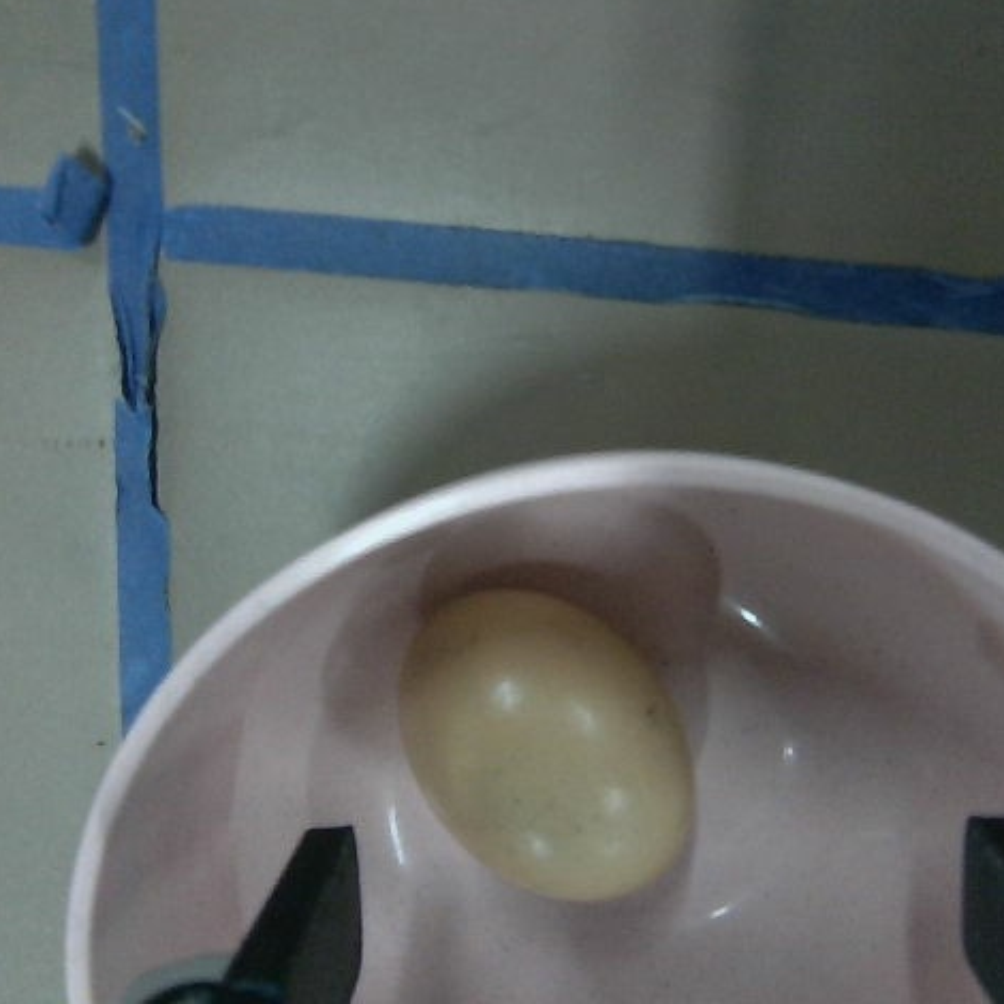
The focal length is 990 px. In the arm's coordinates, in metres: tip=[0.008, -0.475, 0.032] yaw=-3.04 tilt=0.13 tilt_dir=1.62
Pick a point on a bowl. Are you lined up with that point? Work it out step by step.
Bowl: at (881, 682)
Where the gripper would land: (651, 840)
Offset right in the image ≈ 0.040 m
Offset up in the image ≈ 0.021 m
Image right, in the arm's axes = (cos(yaw), sin(yaw)) = (cos(-3.04), sin(-3.04)) = (-0.995, -0.101)
Image up, in the arm's axes = (-sin(yaw), cos(yaw)) = (0.101, -0.995)
Move = offset right * image right + offset up * image up = 0.040 * (-0.995, -0.101) + 0.021 * (0.101, -0.995) = (-0.038, -0.025) m
New position = tip + move = (0.008, -0.475) + (-0.038, -0.025) = (-0.030, -0.500) m
Length of the move = sqrt((-0.038)^2 + (-0.025)^2) = 0.045 m
Lined up (within 0.02 m)? 0.045 >= 0.02, so no
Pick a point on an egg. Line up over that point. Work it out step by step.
Egg: at (539, 725)
Where the gripper would land: (651, 840)
Offset right in the image ≈ -0.019 m
Offset up in the image ≈ 0.020 m
Image right, in the arm's axes = (cos(yaw), sin(yaw)) = (cos(-3.04), sin(-3.04)) = (-0.995, -0.101)
Image up, in the arm's axes = (-sin(yaw), cos(yaw)) = (0.101, -0.995)
Move = offset right * image right + offset up * image up = -0.019 * (-0.995, -0.101) + 0.020 * (0.101, -0.995) = (0.021, -0.018) m
New position = tip + move = (0.008, -0.475) + (0.021, -0.018) = (0.029, -0.493) m
Length of the move = sqrt(0.021^2 + (-0.018)^2) = 0.028 m
Lined up before the move (within 0.02 m)? 0.028 >= 0.02, so no
